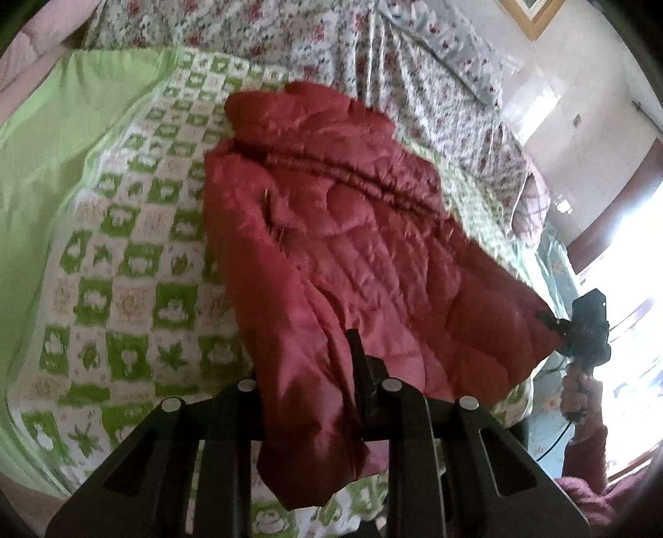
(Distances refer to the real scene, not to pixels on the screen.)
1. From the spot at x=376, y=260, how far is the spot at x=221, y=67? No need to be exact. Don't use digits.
fifty centimetres
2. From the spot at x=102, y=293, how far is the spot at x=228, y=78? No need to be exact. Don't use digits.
forty-eight centimetres
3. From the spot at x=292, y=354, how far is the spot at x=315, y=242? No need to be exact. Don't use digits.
twenty centimetres
